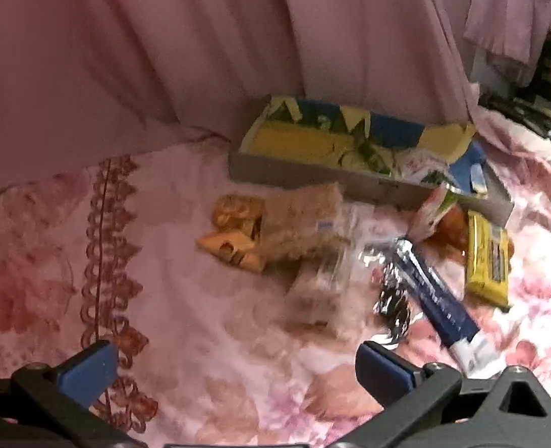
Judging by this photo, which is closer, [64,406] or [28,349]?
[64,406]

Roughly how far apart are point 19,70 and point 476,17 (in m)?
0.950

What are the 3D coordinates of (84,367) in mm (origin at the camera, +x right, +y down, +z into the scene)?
(-58, 44, 98)

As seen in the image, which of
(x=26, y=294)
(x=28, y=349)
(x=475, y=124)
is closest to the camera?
(x=28, y=349)

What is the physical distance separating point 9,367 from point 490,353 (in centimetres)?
38.4

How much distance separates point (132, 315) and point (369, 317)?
188 mm

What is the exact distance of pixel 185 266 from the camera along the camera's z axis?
0.312 meters

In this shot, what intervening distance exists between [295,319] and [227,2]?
1.592ft

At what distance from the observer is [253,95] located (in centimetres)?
61.3

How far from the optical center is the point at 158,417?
205 millimetres

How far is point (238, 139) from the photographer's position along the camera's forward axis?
48.1 centimetres

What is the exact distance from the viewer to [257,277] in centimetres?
31.4

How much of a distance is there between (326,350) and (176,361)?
10.9 centimetres

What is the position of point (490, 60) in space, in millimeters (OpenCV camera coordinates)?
(571, -435, 799)

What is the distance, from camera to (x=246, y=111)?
594mm

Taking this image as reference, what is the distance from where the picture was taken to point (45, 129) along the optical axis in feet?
1.447

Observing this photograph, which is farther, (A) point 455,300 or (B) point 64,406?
(A) point 455,300

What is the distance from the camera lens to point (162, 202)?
383mm

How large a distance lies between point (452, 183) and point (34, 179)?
518mm

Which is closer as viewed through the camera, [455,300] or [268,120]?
[455,300]

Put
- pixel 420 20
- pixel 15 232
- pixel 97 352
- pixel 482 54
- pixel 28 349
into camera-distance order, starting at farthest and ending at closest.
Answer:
pixel 482 54 → pixel 420 20 → pixel 15 232 → pixel 28 349 → pixel 97 352

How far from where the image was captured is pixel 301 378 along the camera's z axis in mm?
243

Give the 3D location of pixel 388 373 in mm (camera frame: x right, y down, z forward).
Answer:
(36, 45, 106)
